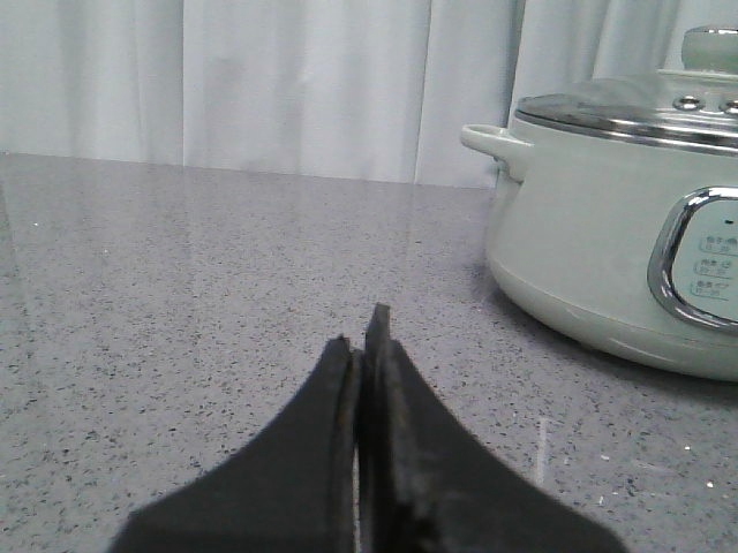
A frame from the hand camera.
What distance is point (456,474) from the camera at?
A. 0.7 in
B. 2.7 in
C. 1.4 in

B

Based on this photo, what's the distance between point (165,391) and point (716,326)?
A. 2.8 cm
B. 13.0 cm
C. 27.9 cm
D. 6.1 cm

C

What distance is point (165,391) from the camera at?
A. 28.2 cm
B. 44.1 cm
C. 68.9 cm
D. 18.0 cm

A

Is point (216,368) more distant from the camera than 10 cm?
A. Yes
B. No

A

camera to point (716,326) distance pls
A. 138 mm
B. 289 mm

B

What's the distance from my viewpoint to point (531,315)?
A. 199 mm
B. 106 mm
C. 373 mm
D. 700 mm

C

